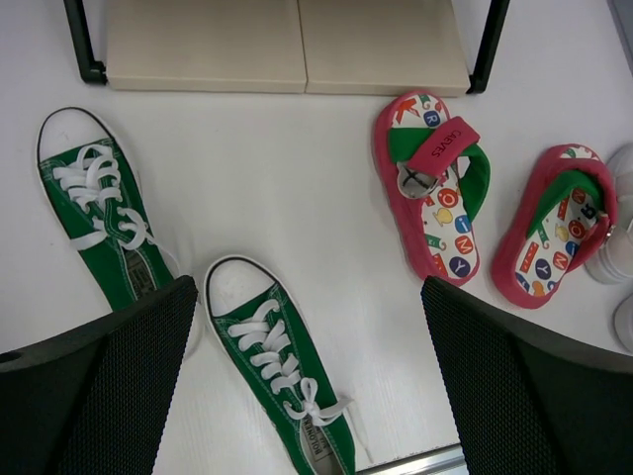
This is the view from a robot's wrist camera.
Locate the green sneaker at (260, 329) in 3D relative to the camera. Output x, y, z in inches, where the axes are x right, y down, z forward.
Answer: (-2.2, 3.4, 14.9)
With axes x right, y down, z forward, give the vector in inches that goes from the camera to the pink flip-flop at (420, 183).
Answer: (4.5, -2.5, 17.0)
Report x, y, z in inches for the white shoe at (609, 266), relative to the camera, with axes x right, y down, z forward.
Answer: (15.2, 1.4, 20.0)
